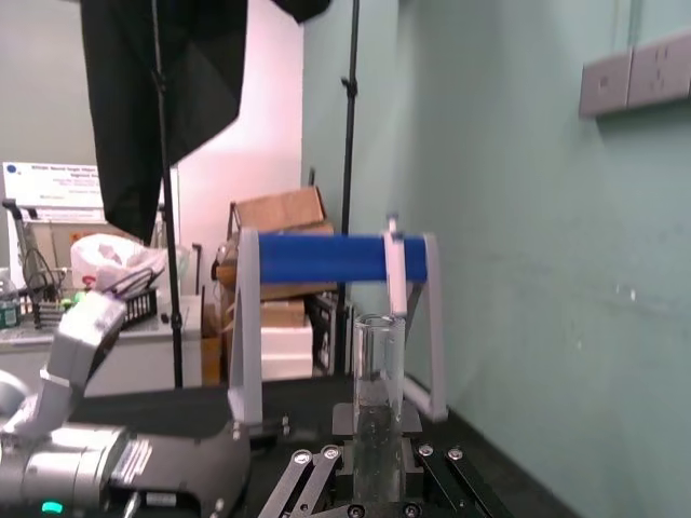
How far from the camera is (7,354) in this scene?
3.418 feet

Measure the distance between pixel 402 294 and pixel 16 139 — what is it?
8.868 ft

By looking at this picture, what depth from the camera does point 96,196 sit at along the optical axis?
98.94 inches

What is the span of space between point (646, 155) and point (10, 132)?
9.633 feet

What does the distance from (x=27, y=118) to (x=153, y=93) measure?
1861mm

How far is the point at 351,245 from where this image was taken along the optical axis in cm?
61.2

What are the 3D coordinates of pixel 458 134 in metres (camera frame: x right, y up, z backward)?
(0.286, 0.347, -1.119)

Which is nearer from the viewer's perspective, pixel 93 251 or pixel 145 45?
pixel 145 45

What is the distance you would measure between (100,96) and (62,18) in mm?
1954

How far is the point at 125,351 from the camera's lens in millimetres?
1136

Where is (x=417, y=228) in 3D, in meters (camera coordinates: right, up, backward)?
(0.211, 0.118, -1.329)

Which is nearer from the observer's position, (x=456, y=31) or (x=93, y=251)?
(x=456, y=31)

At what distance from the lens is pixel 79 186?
8.129ft

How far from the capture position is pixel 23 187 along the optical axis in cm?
238.8

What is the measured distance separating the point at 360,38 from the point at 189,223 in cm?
149.5

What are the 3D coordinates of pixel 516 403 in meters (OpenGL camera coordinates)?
(0.370, -0.304, -0.937)

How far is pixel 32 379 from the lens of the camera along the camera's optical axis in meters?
1.07

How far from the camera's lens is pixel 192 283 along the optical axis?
263.7 centimetres

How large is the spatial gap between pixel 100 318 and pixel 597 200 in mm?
774

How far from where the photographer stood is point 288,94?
2.67 m

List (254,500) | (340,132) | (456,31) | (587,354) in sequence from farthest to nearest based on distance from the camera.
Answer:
(340,132), (456,31), (587,354), (254,500)

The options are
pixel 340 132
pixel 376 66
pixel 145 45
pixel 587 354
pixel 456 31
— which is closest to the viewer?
pixel 587 354

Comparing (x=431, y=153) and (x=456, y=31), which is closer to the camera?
(x=456, y=31)
